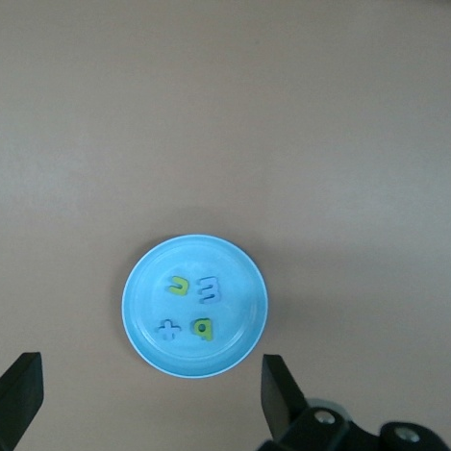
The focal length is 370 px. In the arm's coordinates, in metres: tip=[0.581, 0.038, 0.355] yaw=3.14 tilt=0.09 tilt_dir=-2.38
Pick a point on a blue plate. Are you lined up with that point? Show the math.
Blue plate: pixel (194, 308)
Spot straight below the gripper: (152, 272)
Error right in the picture ≈ 0.059 m
Error up in the picture ≈ -0.052 m
Picture right, in the arm's axes = (cos(yaw), sin(yaw)) = (cos(3.14), sin(3.14)) = (-1.000, 0.002)
Picture up, in the arm's axes = (-sin(yaw), cos(yaw)) = (-0.002, -1.000)
Move = error right × picture right + error up × picture up = 0.059 × (-1.000, 0.002) + (-0.052) × (-0.002, -1.000) = (-0.059, 0.052) m
Target = tip + move = (0.581, 0.038) + (-0.059, 0.052) = (0.522, 0.090) m
Length of the move = √((-0.059)² + 0.052²) = 0.079 m
Lined up (within 0.02 m)? 0.079 ≥ 0.02, so no
